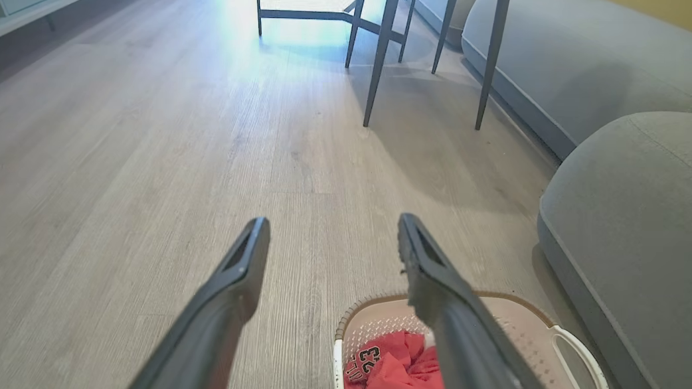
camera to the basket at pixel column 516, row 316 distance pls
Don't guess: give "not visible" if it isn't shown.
That's 45.8 centimetres.
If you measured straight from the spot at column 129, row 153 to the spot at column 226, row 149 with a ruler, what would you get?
25.3 centimetres or so.
